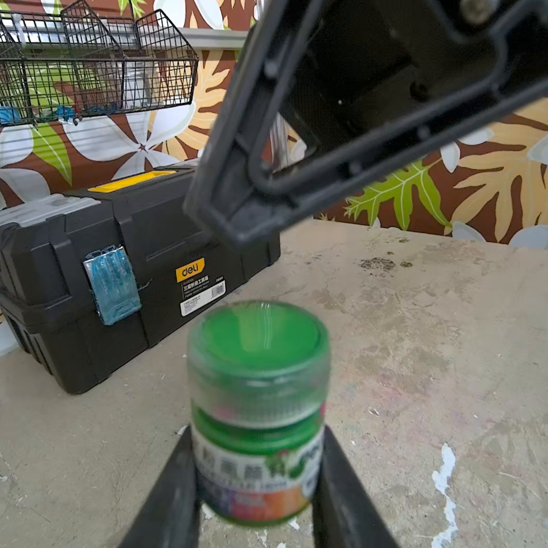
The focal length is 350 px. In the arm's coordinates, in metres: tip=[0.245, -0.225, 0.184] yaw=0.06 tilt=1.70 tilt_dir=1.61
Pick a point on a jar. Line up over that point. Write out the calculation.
Jar: pixel (258, 374)
Where the gripper would land: (261, 445)
Gap right in the picture ≈ 0.004 m
Gap up in the picture ≈ -0.019 m, ignoring height (the point only appears above the landing spot because of the viewpoint)
Picture right, in the arm's axes = (cos(yaw), sin(yaw)) = (cos(0.06), sin(0.06)) = (0.998, 0.060)
Picture up, in the arm's axes = (-sin(yaw), cos(yaw)) = (-0.060, 0.998)
Move = gap right × picture right + gap up × picture up = 0.004 × (0.998, 0.060) + (-0.019) × (-0.060, 0.998) = (0.005, -0.019) m
Goal = tip + move = (0.245, -0.225) + (0.005, -0.019) = (0.250, -0.244) m
Distance to move = √(0.005² + (-0.019)²) = 0.01965 m
Lined up already (within 0.02 m)? 0.01965 < 0.02, so yes
